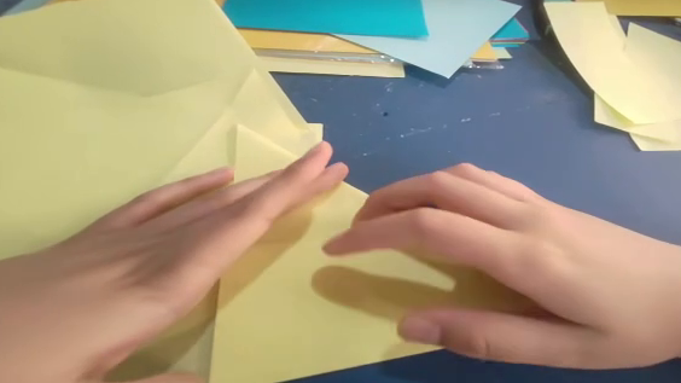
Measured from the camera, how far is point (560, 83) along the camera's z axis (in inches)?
9.32

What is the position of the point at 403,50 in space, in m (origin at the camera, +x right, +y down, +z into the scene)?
(0.041, -0.130, 0.247)

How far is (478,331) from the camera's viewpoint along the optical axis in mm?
128

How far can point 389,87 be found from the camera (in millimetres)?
237

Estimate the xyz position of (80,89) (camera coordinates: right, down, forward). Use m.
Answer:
(-0.133, -0.072, 0.223)

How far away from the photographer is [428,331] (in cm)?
13.6

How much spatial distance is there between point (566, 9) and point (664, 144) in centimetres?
15.9

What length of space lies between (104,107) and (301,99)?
0.317 feet

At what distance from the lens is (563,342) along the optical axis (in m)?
0.124

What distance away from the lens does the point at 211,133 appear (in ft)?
0.702

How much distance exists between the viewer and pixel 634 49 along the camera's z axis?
0.841 feet

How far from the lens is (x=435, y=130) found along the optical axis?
0.709 feet

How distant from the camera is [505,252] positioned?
124 millimetres

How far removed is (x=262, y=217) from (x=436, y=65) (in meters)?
0.173

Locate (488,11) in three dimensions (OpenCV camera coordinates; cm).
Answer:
(11.9, -19.7, 27.2)
